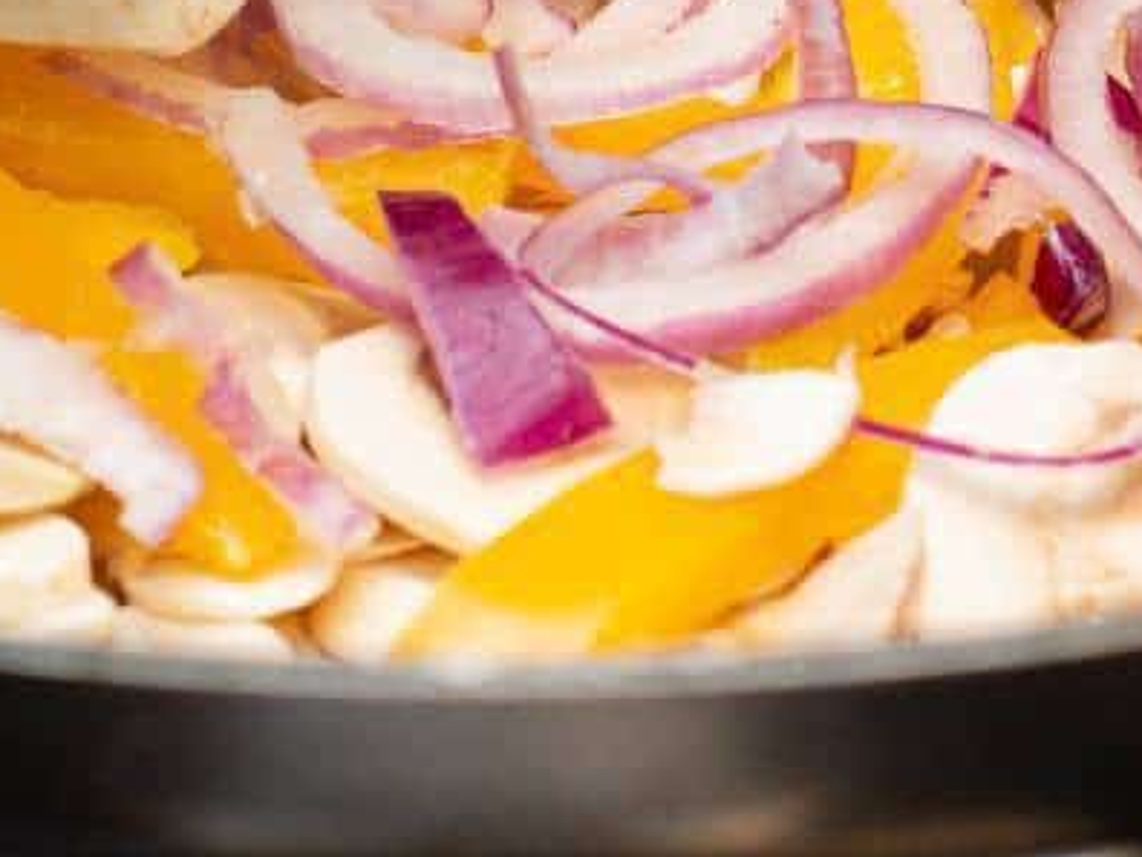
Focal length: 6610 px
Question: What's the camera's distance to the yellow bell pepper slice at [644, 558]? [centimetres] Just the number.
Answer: 39.4

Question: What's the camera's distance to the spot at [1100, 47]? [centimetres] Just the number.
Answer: 44.0

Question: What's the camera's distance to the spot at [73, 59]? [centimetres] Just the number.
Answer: 43.1

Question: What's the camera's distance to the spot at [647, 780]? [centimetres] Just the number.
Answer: 33.2

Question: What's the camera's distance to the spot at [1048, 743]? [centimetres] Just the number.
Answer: 33.6

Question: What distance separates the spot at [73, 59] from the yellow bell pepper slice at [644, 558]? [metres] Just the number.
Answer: 0.063

